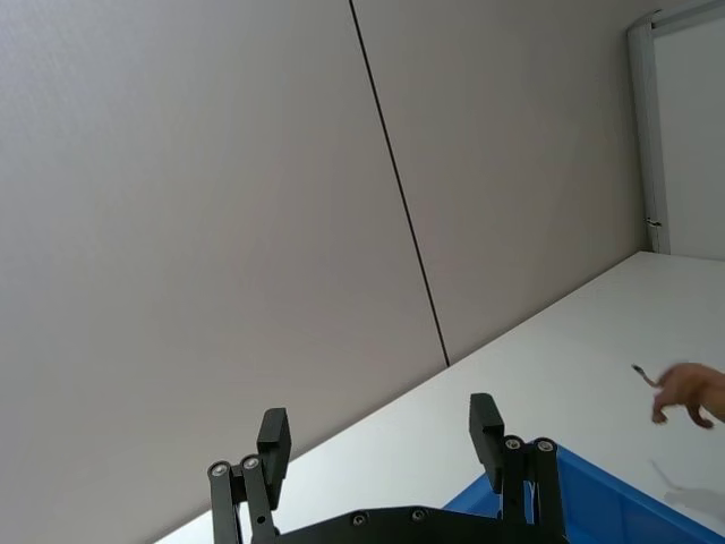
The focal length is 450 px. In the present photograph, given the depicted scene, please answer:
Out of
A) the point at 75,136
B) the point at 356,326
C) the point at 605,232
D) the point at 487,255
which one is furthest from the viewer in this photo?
the point at 605,232

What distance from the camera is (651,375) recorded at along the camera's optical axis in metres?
0.481

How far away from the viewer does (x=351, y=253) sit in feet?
1.733

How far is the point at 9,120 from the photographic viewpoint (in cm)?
36.6

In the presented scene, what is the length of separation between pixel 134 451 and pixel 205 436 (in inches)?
2.72

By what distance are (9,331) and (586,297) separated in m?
0.708

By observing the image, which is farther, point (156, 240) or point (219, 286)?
point (219, 286)

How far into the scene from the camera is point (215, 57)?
0.430 m

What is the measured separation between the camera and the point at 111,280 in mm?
417

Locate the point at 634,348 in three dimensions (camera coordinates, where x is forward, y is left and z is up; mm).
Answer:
(533, -326, -100)

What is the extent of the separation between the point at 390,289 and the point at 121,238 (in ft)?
0.991

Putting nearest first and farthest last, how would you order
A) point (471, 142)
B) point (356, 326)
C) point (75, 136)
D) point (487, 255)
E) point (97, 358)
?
point (75, 136) → point (97, 358) → point (356, 326) → point (471, 142) → point (487, 255)

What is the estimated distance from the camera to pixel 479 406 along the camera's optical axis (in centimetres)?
17.1

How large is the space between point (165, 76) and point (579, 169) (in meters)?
0.576

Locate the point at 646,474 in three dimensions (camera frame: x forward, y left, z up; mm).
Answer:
(375, -239, -177)

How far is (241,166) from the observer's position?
45.6 centimetres

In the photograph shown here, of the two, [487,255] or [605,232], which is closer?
[487,255]

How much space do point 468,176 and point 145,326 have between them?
422mm

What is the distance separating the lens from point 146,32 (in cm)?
40.1

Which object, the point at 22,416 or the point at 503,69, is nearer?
the point at 22,416

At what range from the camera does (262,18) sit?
0.444m

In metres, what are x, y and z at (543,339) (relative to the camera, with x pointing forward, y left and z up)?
(0.604, -0.242, -0.100)

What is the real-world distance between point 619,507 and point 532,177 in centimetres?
45.3
